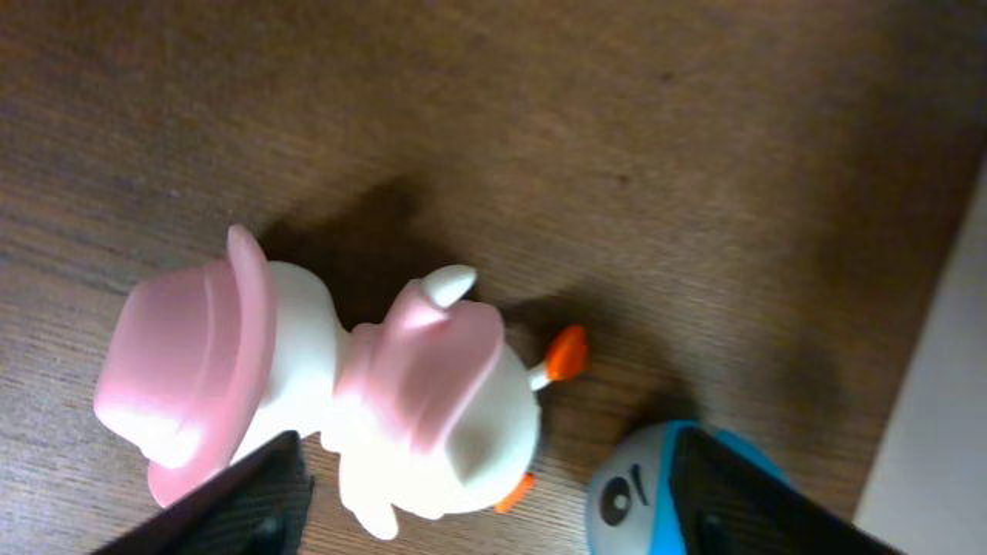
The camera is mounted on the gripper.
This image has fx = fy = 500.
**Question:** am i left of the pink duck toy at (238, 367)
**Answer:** No.

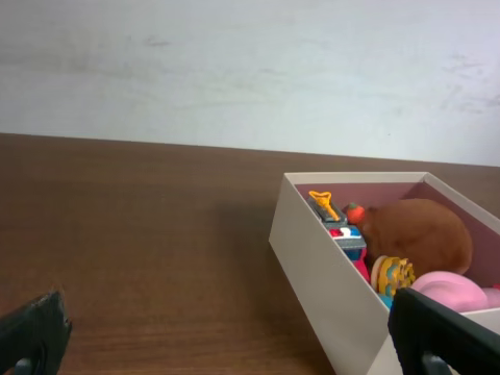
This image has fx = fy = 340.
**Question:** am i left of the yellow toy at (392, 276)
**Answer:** Yes.

